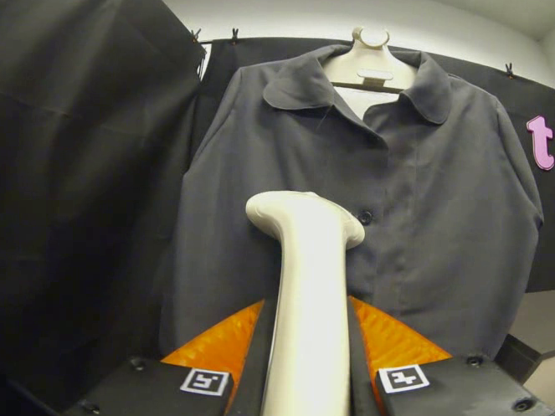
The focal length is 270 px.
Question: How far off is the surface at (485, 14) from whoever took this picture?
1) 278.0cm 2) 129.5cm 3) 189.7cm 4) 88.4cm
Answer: 2

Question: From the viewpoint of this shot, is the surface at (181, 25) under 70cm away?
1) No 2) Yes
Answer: 1

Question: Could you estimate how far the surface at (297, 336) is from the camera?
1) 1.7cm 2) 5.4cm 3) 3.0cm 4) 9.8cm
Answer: 4

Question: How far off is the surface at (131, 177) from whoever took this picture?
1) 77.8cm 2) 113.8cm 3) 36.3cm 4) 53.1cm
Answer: 1

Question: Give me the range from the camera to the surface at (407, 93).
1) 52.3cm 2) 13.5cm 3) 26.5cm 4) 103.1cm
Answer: 3

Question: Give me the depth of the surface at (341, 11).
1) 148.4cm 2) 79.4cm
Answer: 1

